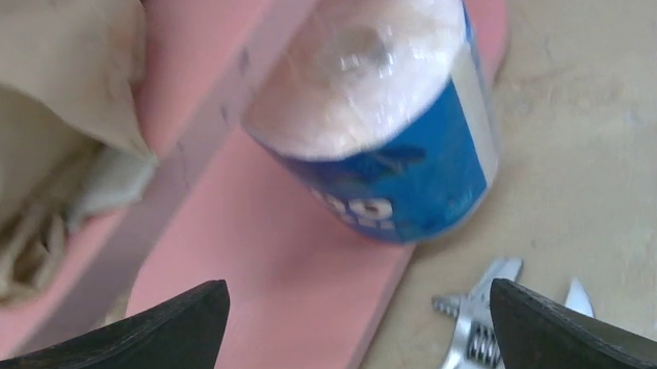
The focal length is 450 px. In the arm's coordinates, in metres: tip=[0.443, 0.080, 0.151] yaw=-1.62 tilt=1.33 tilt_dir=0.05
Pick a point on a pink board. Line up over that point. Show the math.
Pink board: at (313, 277)
Where the gripper would land: (441, 355)
Offset right in the image ≈ -0.068 m
Offset up in the image ≈ 0.047 m
Image right, in the arm's axes = (cos(yaw), sin(yaw)) = (cos(-1.62), sin(-1.62)) = (-0.049, -0.999)
Image up, in the arm's axes = (-sin(yaw), cos(yaw)) = (0.999, -0.049)
Move = offset right × image right + offset up × image up = -0.068 × (-0.049, -0.999) + 0.047 × (0.999, -0.049) = (0.050, 0.066) m
Target = tip + move = (0.443, 0.080) + (0.050, 0.066) = (0.493, 0.146) m
Distance to move = √(0.050² + 0.066²) = 0.083 m
Lined up before the move (within 0.02 m)? 0.083 ≥ 0.02, so no
